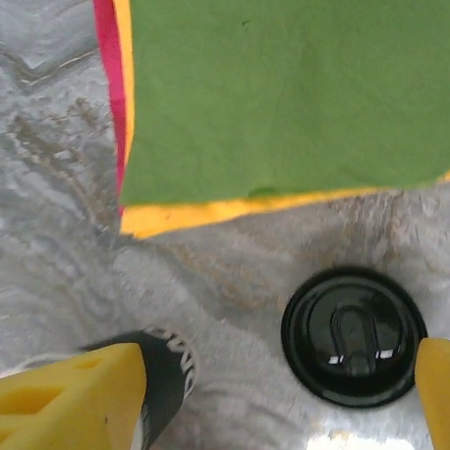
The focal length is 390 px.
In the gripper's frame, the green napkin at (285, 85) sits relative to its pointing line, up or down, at 4.6 centimetres up.
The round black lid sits 17.1 centimetres from the gripper's fingertips.
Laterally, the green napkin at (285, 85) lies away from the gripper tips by 0.4 centimetres right.
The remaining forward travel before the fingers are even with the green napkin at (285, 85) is 15.2 centimetres.
